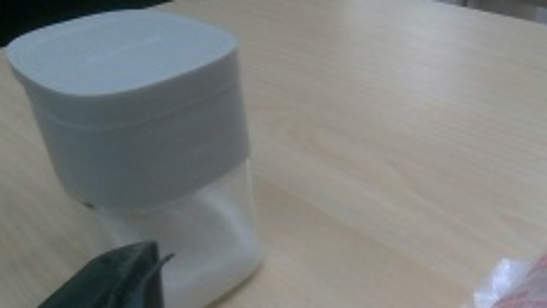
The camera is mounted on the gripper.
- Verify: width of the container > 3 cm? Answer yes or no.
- yes
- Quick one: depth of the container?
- 17.2 cm
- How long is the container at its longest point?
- 13.5 cm
